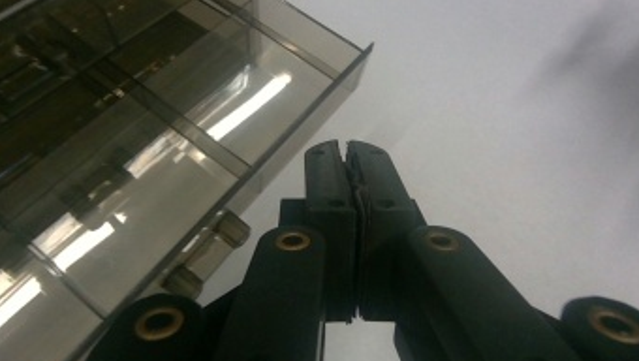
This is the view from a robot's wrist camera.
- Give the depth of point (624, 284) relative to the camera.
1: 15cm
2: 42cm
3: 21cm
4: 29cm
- 3
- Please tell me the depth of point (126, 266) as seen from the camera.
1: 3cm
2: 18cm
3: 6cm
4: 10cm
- 2
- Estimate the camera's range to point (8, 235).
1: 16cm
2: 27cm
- 1
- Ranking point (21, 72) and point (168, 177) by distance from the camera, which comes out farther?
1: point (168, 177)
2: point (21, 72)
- 1
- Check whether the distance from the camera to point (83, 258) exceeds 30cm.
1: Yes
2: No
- 2
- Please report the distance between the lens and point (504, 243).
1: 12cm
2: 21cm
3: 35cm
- 2
